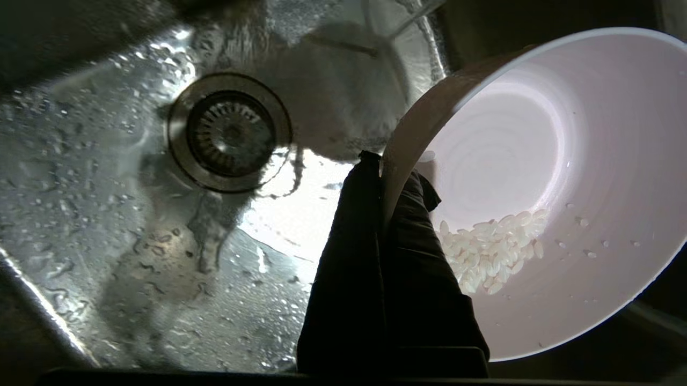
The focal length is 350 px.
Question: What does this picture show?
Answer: It shows a black gripper holding a pale container of rice over a wet metal sink.

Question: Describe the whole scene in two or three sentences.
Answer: A black gripper holds the rim of a pale, round container with some white rice grains inside. Beside it is a wet metal sink with a round drain. Light reflects brightly off the sink, while the edges of the view are dark.

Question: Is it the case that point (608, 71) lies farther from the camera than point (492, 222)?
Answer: Nope.

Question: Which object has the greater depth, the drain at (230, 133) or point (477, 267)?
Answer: The drain at (230, 133).

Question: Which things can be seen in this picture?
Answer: Sink, drain, pale container, rice grains, black gripper, water droplets

